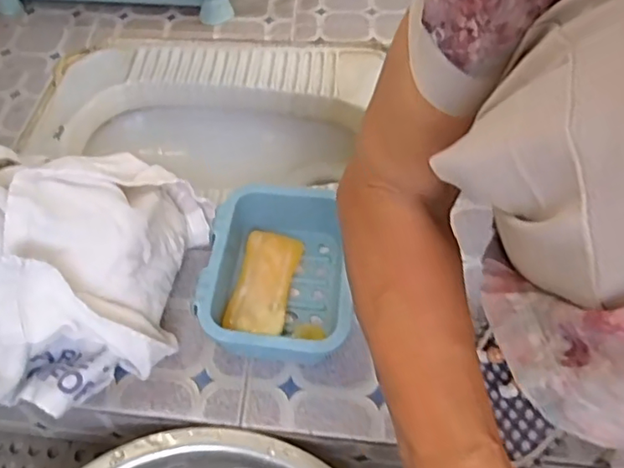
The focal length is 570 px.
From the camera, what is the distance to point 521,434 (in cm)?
44.5

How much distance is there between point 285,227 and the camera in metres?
0.589

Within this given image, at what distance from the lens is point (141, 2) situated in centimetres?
85.1

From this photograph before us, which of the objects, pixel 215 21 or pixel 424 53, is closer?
pixel 424 53

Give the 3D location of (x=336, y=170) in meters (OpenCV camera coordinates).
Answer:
(0.030, -0.090, 0.822)

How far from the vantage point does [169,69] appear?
0.791 meters

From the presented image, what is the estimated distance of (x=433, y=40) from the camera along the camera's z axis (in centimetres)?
25.6

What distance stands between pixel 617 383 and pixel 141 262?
37.9 centimetres

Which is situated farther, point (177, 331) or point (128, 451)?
point (177, 331)

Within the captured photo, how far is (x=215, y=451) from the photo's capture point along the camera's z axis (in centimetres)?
46.4

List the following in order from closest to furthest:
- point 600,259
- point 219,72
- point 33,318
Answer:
1. point 600,259
2. point 33,318
3. point 219,72

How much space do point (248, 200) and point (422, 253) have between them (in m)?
0.269

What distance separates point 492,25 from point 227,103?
23.48 inches

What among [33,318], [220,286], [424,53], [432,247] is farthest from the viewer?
[220,286]

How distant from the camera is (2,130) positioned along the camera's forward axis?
27.44 inches

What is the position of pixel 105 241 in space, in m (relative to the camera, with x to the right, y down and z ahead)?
(-0.173, 0.006, 0.457)

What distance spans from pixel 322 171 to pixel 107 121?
31.0cm

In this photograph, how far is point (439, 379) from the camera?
30.2 centimetres

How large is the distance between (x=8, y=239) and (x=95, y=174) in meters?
0.095

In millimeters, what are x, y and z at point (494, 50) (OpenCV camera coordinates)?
(72, -74, 241)

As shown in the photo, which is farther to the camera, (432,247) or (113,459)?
(113,459)

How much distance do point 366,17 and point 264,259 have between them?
485 millimetres

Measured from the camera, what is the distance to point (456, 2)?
9.49 inches
